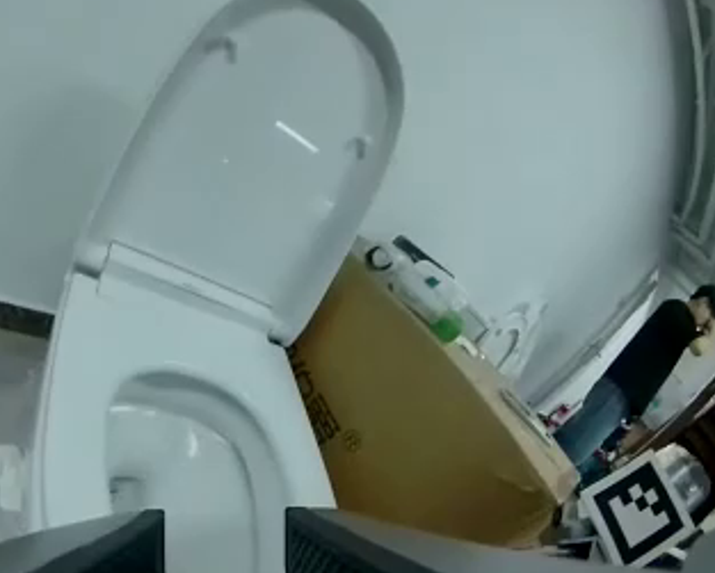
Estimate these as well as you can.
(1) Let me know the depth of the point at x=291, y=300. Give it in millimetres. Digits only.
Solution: 610
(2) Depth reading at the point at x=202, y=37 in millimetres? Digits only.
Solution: 372
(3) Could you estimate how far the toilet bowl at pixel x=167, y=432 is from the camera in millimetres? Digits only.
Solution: 458
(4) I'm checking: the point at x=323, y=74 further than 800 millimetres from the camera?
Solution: no
